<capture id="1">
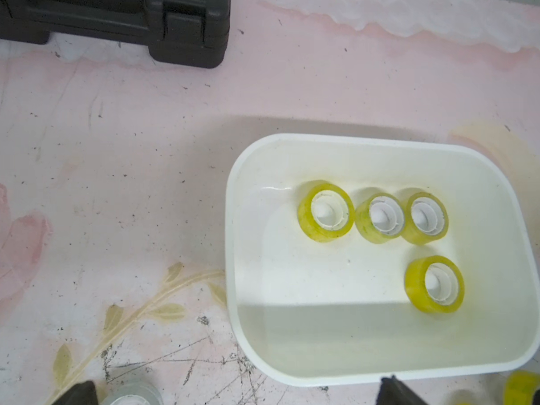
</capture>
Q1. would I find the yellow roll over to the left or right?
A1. right

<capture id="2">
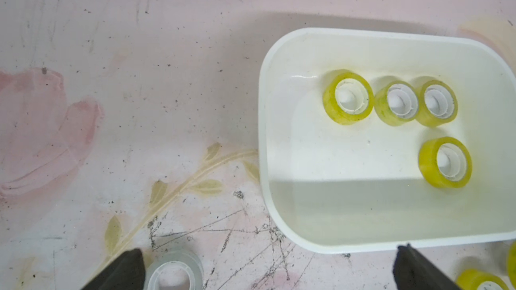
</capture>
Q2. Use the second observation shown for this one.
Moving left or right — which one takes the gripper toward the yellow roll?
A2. right

